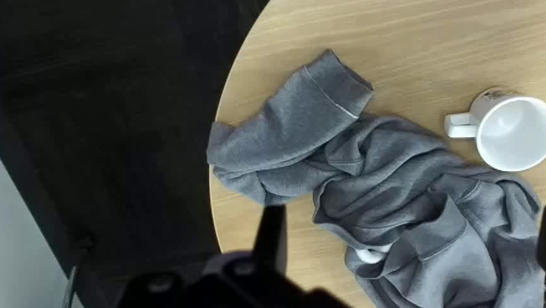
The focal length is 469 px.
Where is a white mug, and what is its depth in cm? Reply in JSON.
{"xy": [511, 130], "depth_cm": 61.5}
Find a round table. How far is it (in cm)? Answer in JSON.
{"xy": [434, 14], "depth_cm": 59.3}
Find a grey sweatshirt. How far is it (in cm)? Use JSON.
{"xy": [451, 241], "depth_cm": 61.9}
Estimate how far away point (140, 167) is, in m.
1.55
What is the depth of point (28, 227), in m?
1.58
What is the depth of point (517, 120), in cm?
60.9
